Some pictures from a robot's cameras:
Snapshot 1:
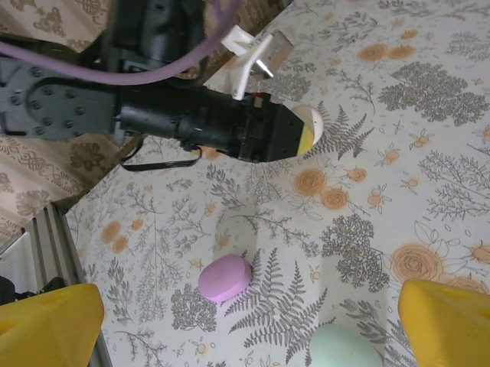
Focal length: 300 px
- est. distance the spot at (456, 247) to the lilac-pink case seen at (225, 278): 222 millimetres
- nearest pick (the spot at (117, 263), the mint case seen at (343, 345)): the mint case seen at (343, 345)
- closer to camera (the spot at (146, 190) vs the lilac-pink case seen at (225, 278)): the lilac-pink case seen at (225, 278)
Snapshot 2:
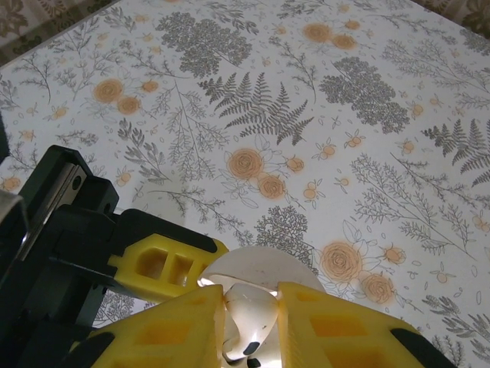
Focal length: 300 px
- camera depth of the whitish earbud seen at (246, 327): 93 millimetres
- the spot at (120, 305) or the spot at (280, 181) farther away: the spot at (280, 181)
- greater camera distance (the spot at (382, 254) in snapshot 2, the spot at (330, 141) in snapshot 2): the spot at (330, 141) in snapshot 2
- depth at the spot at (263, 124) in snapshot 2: 372 millimetres
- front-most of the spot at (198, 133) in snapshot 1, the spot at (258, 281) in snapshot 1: the spot at (198, 133) in snapshot 1
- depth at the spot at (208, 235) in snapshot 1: 394 millimetres
